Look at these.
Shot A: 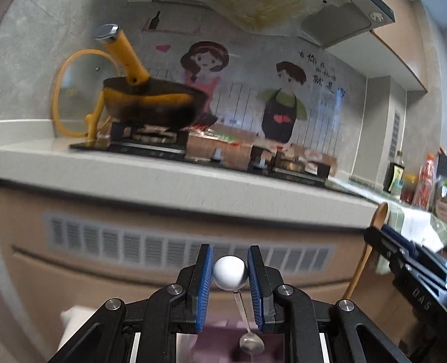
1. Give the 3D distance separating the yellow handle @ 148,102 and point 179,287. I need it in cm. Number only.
42.2
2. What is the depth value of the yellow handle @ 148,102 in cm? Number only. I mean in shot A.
40.5
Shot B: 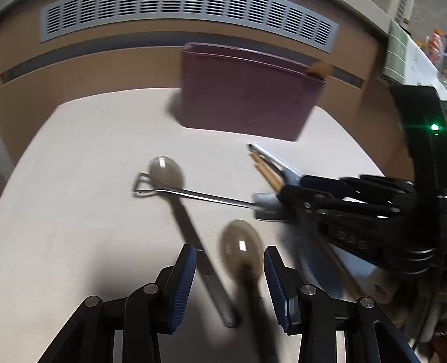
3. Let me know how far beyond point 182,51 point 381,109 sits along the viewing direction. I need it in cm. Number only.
28.2
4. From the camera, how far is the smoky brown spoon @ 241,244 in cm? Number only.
14.7
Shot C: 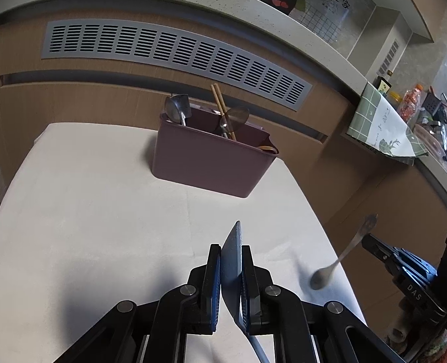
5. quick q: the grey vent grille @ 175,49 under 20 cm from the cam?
no
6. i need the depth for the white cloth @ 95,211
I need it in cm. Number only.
23.2
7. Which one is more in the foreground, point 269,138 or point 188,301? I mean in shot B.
point 188,301
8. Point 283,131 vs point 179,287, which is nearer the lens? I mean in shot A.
point 179,287
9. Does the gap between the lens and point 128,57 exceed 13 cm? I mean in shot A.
yes
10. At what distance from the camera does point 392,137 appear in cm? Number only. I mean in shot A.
80.8
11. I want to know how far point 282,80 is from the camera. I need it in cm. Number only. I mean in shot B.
21.9
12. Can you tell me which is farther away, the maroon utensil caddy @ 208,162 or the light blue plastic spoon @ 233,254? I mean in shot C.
maroon utensil caddy
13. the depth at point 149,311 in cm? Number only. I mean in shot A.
6.1
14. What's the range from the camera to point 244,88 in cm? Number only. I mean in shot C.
40.0
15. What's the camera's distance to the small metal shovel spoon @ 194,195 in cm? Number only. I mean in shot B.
18.5
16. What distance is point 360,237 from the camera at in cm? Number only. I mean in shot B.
8.9
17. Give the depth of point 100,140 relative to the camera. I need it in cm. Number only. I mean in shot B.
22.5
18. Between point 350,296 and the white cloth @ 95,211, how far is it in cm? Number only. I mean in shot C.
44.5
